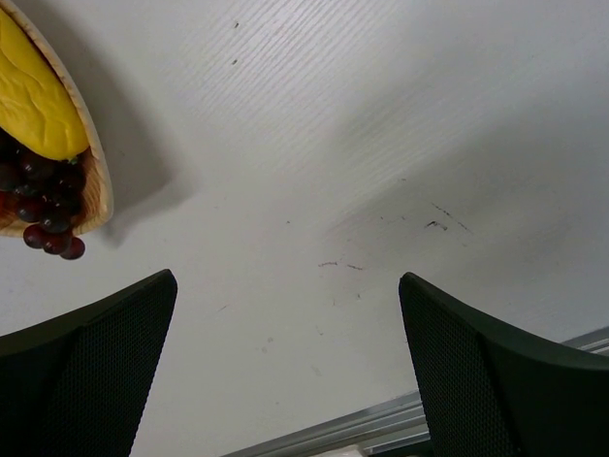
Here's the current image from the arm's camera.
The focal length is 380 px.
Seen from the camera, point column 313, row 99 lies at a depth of 0.251 meters.
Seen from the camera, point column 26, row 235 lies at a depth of 0.294 meters.
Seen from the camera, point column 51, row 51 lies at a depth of 0.244 meters.
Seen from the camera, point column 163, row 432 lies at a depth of 0.462 meters.
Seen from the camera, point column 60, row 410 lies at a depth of 0.079 meters.
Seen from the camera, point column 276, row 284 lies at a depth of 0.321 meters.
